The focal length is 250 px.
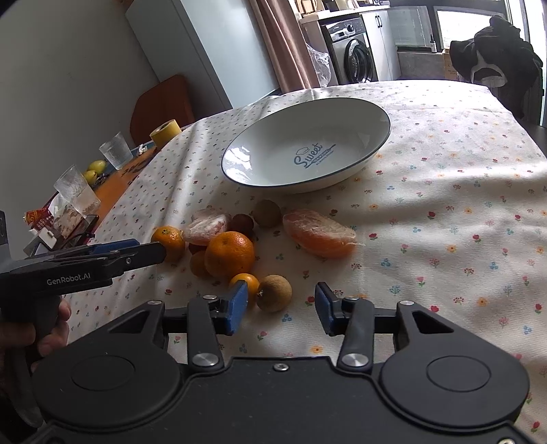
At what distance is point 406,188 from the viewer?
0.22m

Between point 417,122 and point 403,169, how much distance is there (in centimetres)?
11.7

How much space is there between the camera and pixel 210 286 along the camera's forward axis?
8.70 inches

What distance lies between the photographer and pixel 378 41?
1.70 meters

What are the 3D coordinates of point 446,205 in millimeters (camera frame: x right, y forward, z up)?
(147, 191, 18)

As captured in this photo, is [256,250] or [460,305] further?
[256,250]

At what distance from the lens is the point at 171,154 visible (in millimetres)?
516

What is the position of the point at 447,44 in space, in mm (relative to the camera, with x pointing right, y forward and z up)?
(1659, 1623, 1809)

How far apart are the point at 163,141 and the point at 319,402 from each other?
2.205 ft

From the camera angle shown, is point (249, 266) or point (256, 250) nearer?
point (249, 266)

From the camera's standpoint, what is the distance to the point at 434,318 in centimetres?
7.0

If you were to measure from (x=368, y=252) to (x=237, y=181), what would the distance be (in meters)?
0.14

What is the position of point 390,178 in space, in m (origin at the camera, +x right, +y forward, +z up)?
(0.111, 0.238, 0.048)

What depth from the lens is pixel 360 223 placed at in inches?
8.44

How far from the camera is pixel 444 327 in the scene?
65mm

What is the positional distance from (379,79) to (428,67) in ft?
2.32

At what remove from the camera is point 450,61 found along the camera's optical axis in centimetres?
149.1

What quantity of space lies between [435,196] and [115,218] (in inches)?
19.62

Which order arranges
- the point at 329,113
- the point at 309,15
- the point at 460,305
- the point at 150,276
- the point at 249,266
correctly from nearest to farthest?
1. the point at 460,305
2. the point at 249,266
3. the point at 150,276
4. the point at 329,113
5. the point at 309,15

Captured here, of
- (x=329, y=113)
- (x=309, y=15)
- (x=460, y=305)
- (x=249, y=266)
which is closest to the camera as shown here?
(x=460, y=305)

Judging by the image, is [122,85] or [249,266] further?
[122,85]

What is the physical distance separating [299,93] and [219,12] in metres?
0.78

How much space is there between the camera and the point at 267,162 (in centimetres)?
32.9
